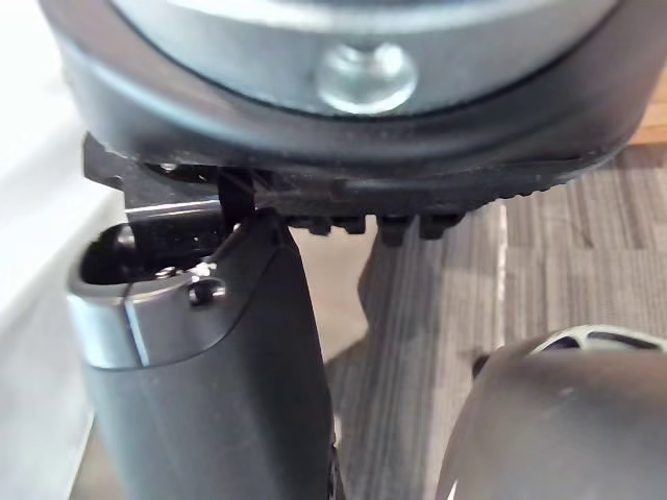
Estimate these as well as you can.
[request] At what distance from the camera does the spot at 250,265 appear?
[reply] Approx. 5.6 centimetres.
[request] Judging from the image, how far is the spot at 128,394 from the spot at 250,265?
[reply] Approx. 2.8 centimetres.
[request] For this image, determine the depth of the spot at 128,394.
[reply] Approx. 5.0 centimetres.
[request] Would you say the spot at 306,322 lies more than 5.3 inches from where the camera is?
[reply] No.
